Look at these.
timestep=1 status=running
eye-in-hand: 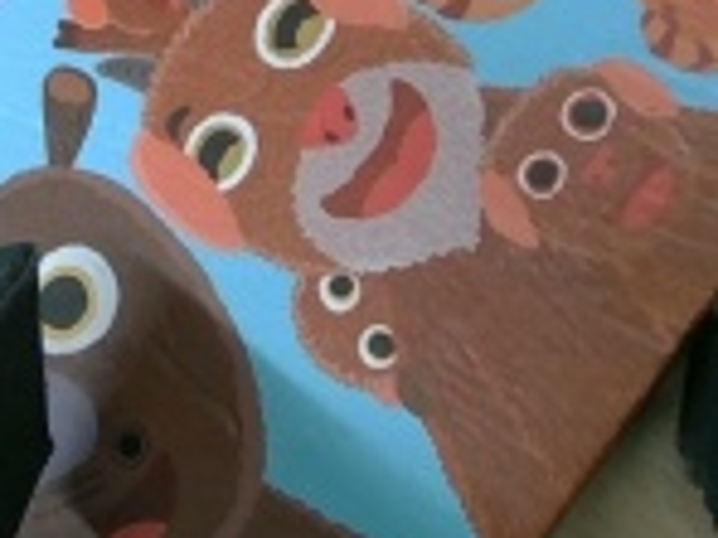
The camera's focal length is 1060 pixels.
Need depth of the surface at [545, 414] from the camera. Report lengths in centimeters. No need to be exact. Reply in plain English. Its depth is about 9 cm.
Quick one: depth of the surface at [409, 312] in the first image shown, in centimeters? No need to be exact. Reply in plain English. It's roughly 9 cm from the lens.
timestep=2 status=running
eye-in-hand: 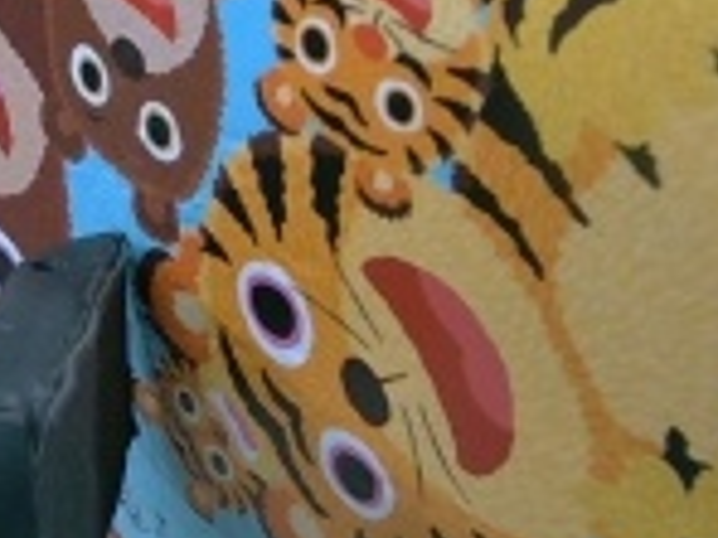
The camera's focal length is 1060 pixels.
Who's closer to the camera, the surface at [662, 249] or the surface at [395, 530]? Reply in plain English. The surface at [662, 249] is nearer the lens.
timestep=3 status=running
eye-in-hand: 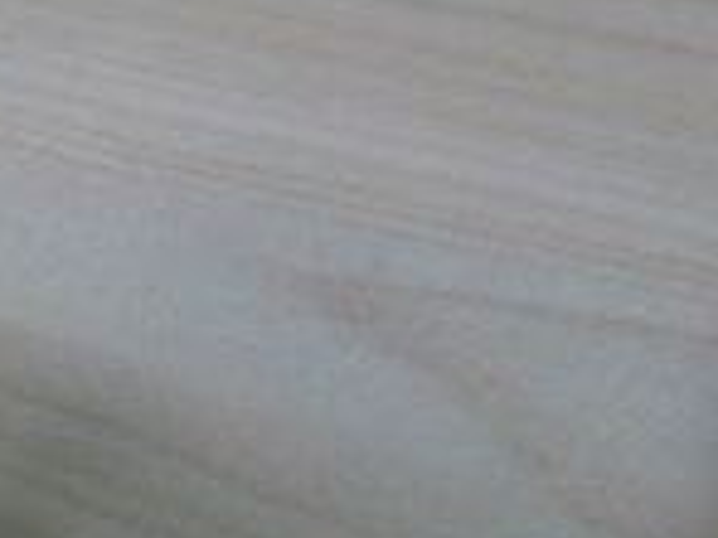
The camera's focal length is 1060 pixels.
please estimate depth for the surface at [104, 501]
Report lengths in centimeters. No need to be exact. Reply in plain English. About 10 cm from the camera.
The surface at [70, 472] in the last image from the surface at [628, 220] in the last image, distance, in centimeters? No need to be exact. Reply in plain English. About 6 cm.
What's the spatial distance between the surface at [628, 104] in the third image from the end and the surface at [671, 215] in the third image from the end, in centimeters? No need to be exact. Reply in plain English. Somewhere around 1 cm.
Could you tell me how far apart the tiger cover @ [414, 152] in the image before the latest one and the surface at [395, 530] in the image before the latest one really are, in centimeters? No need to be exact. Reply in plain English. roughly 3 cm
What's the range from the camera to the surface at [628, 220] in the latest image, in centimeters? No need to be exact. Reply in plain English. It's 12 cm away.
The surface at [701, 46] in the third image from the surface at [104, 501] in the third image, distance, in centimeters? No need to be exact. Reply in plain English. Roughly 9 cm in a straight line.
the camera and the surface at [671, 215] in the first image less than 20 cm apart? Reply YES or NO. YES
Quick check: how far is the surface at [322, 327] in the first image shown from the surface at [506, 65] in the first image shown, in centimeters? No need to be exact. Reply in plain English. Approximately 3 cm.
